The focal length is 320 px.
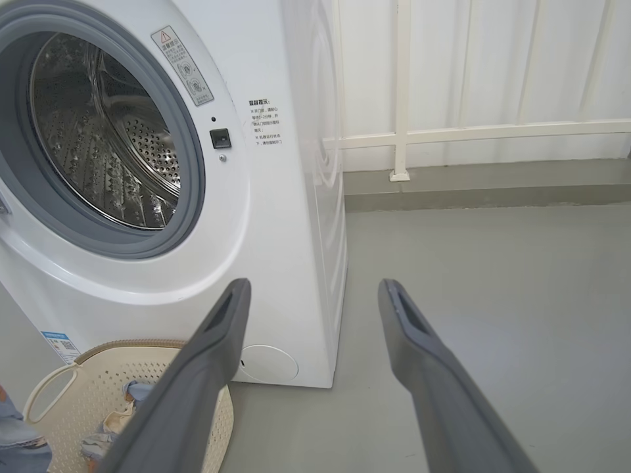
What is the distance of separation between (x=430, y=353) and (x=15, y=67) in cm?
54.9

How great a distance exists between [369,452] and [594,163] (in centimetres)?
124.1

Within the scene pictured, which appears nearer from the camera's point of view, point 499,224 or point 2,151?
point 2,151

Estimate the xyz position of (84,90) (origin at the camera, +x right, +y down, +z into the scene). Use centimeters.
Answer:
(-37.6, -23.7, 50.3)

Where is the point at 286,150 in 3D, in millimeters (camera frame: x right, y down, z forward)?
(-31, -90, 339)

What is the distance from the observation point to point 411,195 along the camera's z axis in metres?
1.112

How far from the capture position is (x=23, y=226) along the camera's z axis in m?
0.473

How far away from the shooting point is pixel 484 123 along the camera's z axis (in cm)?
110.1

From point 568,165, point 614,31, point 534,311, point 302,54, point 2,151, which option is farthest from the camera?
point 568,165

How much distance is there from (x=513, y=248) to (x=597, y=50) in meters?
0.649

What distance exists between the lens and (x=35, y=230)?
1.559ft

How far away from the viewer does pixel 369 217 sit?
3.667ft

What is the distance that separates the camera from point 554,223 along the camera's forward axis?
95.2 centimetres

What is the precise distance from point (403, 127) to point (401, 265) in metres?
0.496

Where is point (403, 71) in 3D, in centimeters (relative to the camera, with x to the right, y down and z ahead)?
(27.0, -50.7, 100.4)

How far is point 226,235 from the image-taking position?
1.404 ft

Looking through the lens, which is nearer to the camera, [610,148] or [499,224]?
[499,224]

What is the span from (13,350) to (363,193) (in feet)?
3.494

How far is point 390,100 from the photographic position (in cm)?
109.9

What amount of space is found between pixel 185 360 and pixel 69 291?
58.4cm

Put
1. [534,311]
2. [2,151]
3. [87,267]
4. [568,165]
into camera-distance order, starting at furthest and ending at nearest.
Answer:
[568,165] > [534,311] > [87,267] > [2,151]

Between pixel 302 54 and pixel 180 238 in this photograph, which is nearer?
pixel 302 54

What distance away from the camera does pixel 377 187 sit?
115.1 cm
